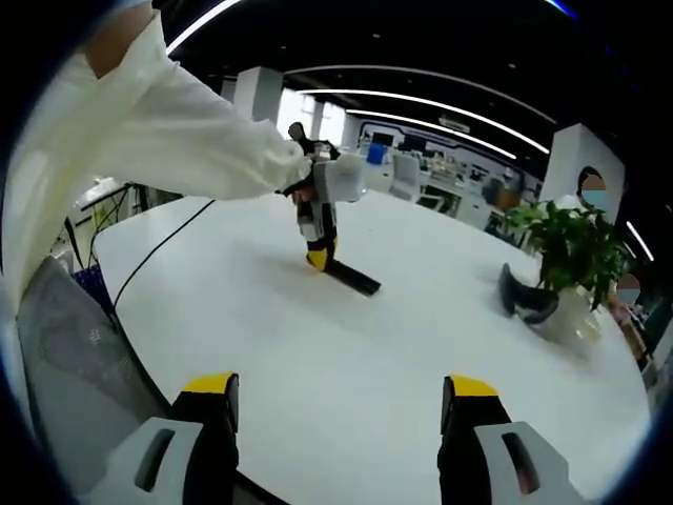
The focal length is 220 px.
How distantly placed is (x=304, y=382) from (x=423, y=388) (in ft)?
0.462

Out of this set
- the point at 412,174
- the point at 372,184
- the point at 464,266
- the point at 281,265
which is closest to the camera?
the point at 281,265

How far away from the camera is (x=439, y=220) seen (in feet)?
2.882

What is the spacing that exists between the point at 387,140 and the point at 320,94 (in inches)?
78.22

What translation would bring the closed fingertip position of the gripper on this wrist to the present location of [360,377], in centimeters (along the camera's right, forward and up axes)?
(1.4, 10.7, -6.7)

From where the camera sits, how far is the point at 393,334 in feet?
0.984

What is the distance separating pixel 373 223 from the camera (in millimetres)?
674

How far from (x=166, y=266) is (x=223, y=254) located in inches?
4.82

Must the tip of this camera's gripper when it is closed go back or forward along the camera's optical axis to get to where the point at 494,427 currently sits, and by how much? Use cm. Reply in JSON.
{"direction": "back", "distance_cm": 7.6}

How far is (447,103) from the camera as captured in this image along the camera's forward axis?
2927mm

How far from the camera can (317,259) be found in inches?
15.10

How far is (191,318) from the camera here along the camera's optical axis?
25.5 cm

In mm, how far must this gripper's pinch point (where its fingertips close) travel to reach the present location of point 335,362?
131

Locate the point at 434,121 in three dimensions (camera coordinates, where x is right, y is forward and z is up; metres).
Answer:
(2.276, 3.986, 3.508)

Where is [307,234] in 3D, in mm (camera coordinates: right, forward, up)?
(-49, 351, 59)

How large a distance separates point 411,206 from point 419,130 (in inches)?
181.53

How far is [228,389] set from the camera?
83 mm

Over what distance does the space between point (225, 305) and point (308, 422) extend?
0.652 ft

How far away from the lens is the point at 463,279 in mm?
469

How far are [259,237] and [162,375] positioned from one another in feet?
1.198

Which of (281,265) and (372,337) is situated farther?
(281,265)

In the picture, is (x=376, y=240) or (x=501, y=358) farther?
(x=376, y=240)

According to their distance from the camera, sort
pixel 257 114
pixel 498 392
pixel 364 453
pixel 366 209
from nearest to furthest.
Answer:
1. pixel 364 453
2. pixel 498 392
3. pixel 366 209
4. pixel 257 114

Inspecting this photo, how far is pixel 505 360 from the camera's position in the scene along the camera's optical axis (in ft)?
0.876

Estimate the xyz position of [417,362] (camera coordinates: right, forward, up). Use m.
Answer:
(0.105, 0.261, -0.120)

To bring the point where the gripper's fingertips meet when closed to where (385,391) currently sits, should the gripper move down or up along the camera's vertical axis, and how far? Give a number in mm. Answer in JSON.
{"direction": "down", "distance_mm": 82}

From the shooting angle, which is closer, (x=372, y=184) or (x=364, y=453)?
(x=364, y=453)
